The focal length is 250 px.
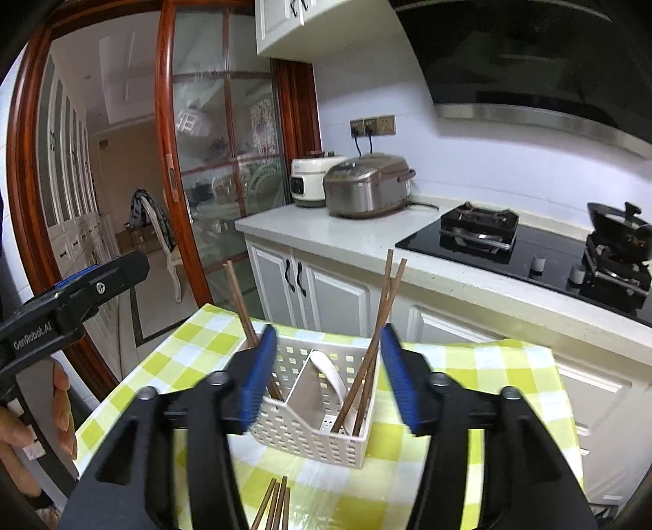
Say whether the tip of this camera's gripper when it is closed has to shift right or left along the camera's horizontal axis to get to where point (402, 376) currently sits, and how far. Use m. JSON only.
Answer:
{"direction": "right", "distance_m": 0.028}

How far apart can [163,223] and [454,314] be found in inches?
90.24

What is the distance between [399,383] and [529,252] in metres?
0.63

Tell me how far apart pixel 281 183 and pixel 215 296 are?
2.453ft

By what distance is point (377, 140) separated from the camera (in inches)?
41.63

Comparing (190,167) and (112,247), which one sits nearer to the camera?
(190,167)

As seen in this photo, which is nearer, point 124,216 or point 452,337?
point 452,337

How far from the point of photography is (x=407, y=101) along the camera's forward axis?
2.838ft

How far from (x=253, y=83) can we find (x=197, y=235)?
0.88m

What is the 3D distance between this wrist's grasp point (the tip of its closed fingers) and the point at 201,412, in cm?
7.9

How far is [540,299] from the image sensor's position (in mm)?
328

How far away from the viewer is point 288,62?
3.527ft

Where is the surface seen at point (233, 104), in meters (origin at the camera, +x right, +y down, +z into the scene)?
(-0.485, -0.849, 1.029)

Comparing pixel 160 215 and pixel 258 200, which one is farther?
pixel 160 215

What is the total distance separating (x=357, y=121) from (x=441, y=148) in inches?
17.95

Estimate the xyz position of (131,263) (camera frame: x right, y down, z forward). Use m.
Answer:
(-0.110, -0.003, 0.110)

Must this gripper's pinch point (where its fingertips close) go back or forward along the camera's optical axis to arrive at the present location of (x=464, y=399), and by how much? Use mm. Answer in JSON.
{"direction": "back", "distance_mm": 62}

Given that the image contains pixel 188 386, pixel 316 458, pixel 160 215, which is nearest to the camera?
pixel 316 458

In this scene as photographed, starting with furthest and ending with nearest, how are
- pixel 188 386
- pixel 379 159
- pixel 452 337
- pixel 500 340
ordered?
pixel 379 159 > pixel 452 337 > pixel 500 340 > pixel 188 386

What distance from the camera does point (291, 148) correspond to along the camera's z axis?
130.5cm

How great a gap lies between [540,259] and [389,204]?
1.838ft

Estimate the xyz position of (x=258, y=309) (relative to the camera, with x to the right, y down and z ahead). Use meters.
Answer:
(-0.430, 0.246, 1.513)

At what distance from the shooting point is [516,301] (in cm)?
34.7

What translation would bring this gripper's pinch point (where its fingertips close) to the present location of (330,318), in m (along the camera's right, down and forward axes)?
(0.008, 0.128, 0.713)

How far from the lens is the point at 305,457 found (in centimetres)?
25.1

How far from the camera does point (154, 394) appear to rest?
6.6 centimetres

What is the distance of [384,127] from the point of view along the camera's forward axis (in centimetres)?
100.5
